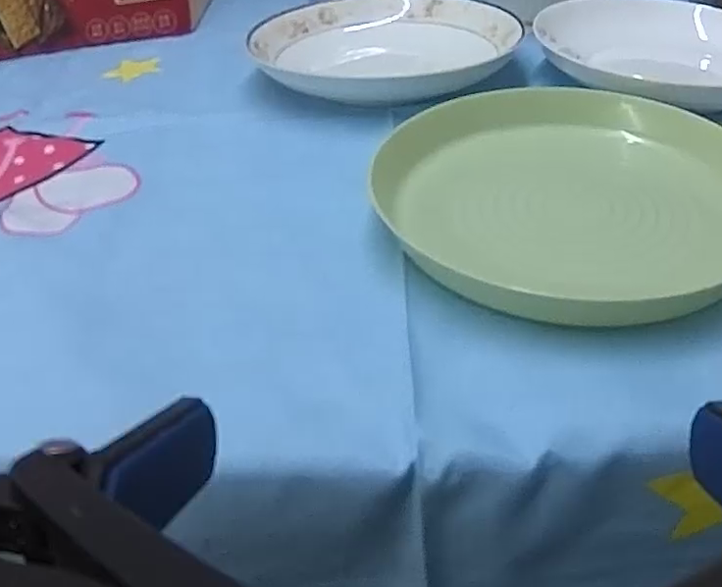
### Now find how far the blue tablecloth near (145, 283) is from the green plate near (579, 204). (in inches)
7

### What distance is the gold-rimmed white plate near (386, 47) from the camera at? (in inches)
19

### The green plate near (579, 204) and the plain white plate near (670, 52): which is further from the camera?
plain white plate

